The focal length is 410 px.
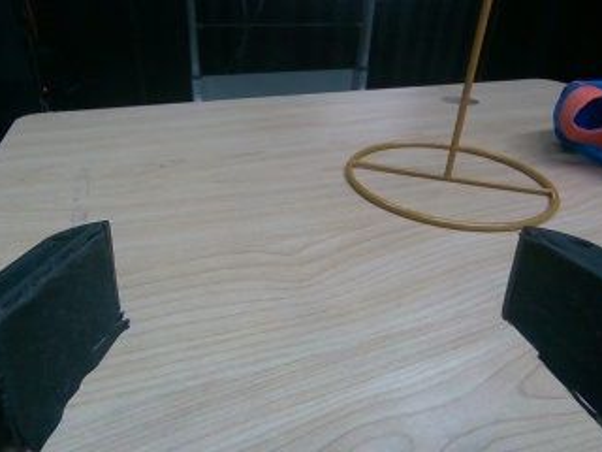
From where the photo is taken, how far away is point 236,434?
0.143 m

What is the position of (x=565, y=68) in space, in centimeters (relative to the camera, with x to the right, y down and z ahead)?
(89.1, -53.1, 143.6)

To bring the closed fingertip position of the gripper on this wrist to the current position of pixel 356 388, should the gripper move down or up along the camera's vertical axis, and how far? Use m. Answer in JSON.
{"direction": "down", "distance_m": 0.057}

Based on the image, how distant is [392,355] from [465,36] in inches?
107.96

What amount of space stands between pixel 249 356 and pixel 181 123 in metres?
0.341

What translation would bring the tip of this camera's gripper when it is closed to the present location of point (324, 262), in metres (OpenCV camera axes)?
(0.011, 0.013, 0.120)

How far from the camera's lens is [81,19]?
152.0 centimetres

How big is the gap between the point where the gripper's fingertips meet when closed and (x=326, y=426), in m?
0.074

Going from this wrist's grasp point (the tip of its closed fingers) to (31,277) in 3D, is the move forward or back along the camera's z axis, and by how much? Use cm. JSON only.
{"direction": "back", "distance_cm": 5.1}

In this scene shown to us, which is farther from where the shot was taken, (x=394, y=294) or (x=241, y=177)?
(x=241, y=177)

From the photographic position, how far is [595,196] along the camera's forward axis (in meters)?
0.325

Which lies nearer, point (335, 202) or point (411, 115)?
point (335, 202)

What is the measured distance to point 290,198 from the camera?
0.300m

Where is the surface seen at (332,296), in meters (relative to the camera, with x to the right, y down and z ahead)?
(0.015, 0.036, 0.210)

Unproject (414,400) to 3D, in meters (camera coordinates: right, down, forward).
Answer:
(0.044, 0.067, 0.160)

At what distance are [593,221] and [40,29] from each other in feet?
6.732

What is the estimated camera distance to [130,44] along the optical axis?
1.447 metres

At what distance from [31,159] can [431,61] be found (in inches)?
99.66

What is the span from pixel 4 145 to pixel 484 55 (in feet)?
5.284

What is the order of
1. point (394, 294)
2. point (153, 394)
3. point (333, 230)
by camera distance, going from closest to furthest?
point (153, 394) < point (394, 294) < point (333, 230)

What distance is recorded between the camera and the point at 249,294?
0.207 meters

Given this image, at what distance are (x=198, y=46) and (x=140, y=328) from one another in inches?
64.40

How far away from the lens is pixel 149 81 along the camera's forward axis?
1546 mm

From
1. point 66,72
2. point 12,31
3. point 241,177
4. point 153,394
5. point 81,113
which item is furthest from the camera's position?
point 66,72

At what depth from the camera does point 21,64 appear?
112.3cm

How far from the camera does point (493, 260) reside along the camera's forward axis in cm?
24.3

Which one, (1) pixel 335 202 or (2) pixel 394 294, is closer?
(2) pixel 394 294
